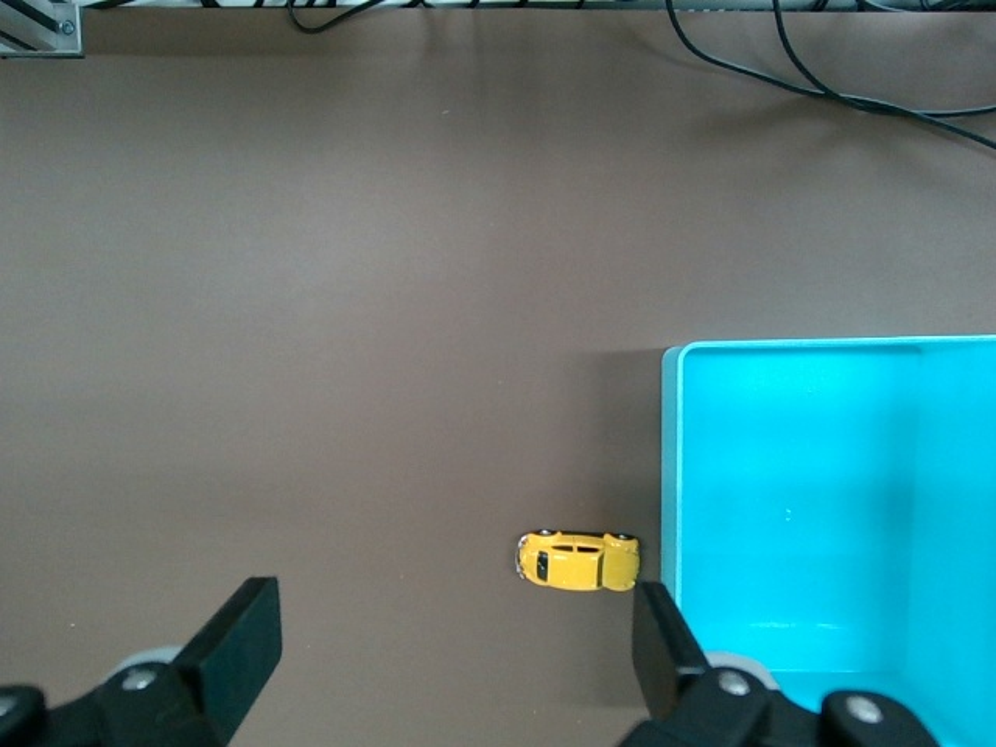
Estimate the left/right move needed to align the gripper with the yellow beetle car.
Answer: 7.8 cm to the right.
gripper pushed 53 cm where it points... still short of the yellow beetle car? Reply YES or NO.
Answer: NO.
